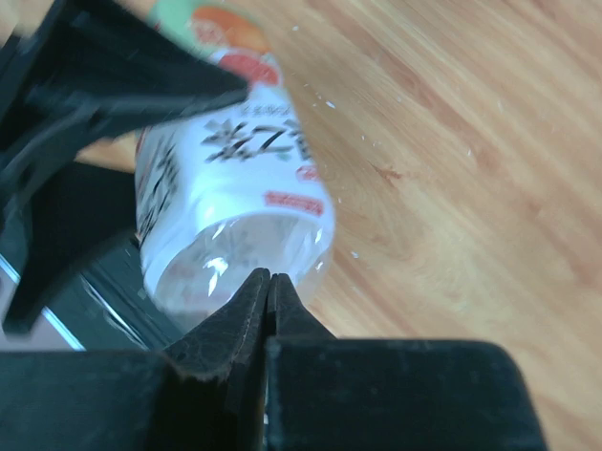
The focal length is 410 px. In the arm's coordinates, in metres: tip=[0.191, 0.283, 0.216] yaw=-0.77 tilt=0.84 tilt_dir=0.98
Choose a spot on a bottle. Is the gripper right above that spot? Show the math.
Bottle: at (235, 212)
Spot straight below the gripper: (329, 234)
Gap right in the picture ≈ -0.013 m
Gap up in the picture ≈ 0.024 m
Picture right, in the arm's axes = (cos(yaw), sin(yaw)) = (cos(-0.77), sin(-0.77)) = (0.718, -0.696)
Picture up, in the arm's axes = (-sin(yaw), cos(yaw)) = (0.696, 0.718)
Move = gap right * picture right + gap up * picture up = -0.013 * (0.718, -0.696) + 0.024 * (0.696, 0.718) = (0.007, 0.026) m
Target = tip + move = (0.191, 0.283) + (0.007, 0.026) = (0.198, 0.309) m
Distance to move = sqrt(0.007^2 + 0.026^2) = 0.027 m
Lined up (within 0.02 m)? 0.027 >= 0.02, so no
